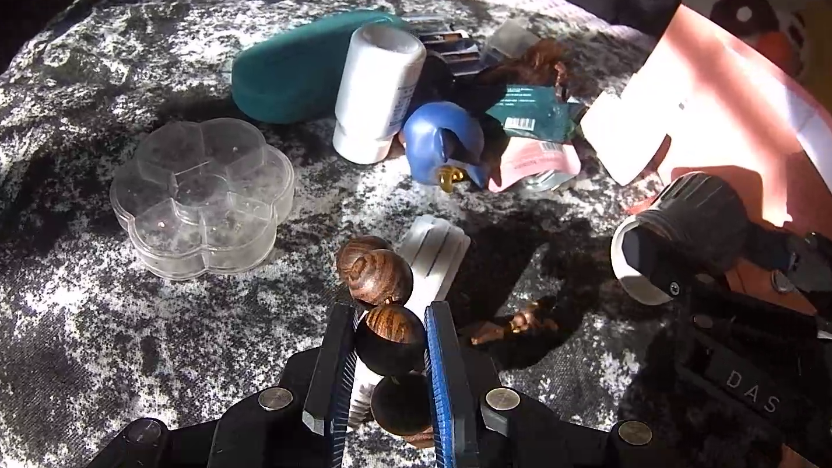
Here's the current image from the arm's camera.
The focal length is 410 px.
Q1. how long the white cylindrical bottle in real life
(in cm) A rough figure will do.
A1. 8 cm

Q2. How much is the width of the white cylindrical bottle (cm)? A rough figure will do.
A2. 4 cm

